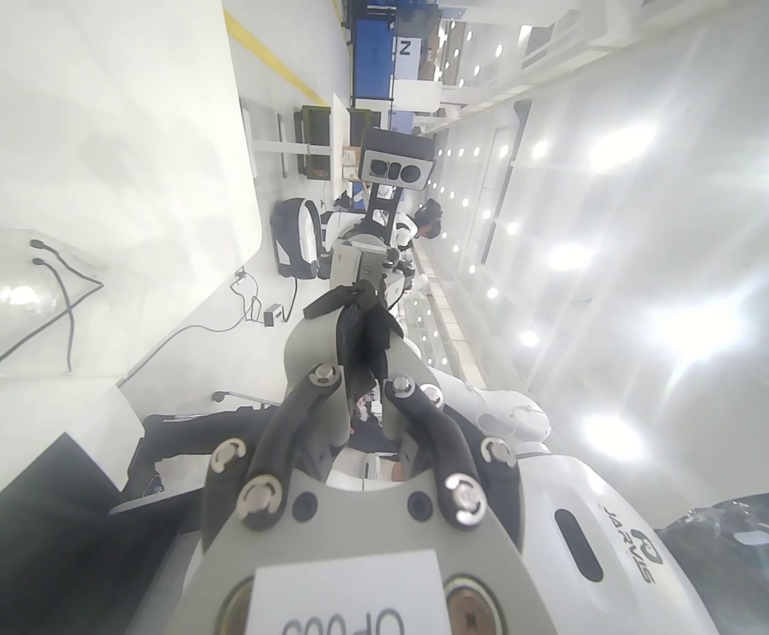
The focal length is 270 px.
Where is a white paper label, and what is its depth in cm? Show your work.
Location: (393, 594)
Edge pixels: (253, 592), (443, 592)
Span in pixels = 443 − 253 = 190 px
Real span ≈ 3.5 cm
Distance from the camera = focal length × real span / span in pixels = 270 × 3.5 / 190 = 5.0 cm
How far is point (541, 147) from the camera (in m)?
4.773
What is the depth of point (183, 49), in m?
0.331
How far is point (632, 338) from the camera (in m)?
3.449
